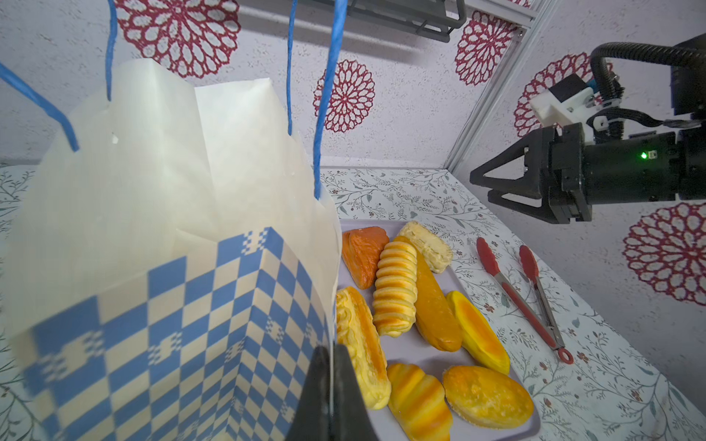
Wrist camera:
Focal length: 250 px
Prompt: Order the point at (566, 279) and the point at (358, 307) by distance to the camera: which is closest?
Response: Between the point at (566, 279) and the point at (358, 307), the one closer to the camera is the point at (358, 307).

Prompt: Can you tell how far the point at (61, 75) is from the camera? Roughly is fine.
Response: The range from the camera to the point at (61, 75) is 45 cm.

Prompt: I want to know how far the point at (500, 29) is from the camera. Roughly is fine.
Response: The distance between the lens and the point at (500, 29) is 65 cm.

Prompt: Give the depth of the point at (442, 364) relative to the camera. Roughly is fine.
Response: The point at (442, 364) sits 37 cm from the camera.

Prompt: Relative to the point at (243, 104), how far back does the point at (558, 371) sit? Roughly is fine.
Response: The additional distance from the camera to the point at (558, 371), beyond the point at (243, 104), is 21 cm.

